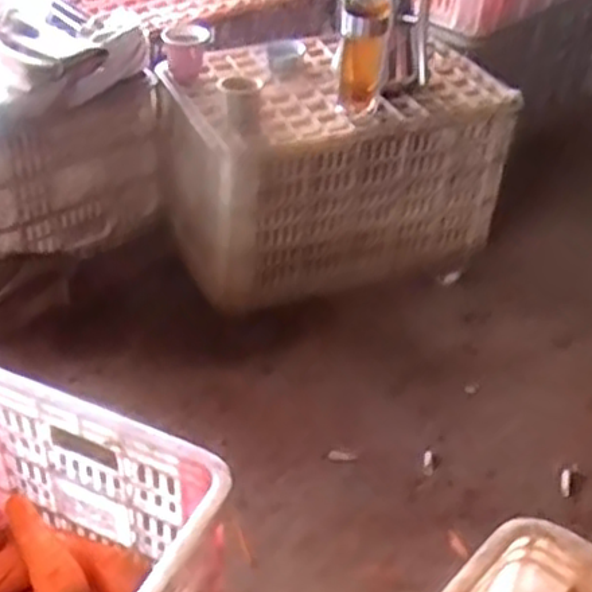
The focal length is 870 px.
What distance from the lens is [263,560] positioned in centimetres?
102.5

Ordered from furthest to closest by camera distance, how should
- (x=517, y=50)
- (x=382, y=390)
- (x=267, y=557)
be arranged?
(x=517, y=50) → (x=382, y=390) → (x=267, y=557)

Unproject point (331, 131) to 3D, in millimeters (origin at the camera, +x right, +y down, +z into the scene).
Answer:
(50, -240, 1316)

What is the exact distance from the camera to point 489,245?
1.585 meters

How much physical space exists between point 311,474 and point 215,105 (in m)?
0.576

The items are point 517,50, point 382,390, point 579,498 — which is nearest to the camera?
point 579,498

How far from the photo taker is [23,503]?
3.120ft

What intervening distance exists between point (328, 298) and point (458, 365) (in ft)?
0.901

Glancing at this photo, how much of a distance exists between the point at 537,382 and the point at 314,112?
0.522 metres

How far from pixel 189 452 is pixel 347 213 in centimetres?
73.0

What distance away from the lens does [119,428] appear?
80.5 centimetres

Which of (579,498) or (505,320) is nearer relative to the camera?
(579,498)

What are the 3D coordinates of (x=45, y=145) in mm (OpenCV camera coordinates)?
(-400, -239, 1377)

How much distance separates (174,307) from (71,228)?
254 millimetres

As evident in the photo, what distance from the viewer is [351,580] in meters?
1.030

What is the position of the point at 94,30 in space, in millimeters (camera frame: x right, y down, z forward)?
(-329, -432, 1435)

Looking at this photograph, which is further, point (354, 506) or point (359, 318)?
point (359, 318)

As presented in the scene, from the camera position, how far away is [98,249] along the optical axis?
1.521 meters

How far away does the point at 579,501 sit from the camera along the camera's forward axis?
1.159 metres

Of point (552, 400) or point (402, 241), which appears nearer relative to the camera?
point (552, 400)

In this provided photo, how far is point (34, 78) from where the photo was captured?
4.324ft

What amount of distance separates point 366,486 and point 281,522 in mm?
130

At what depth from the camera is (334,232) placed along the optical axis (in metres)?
1.446
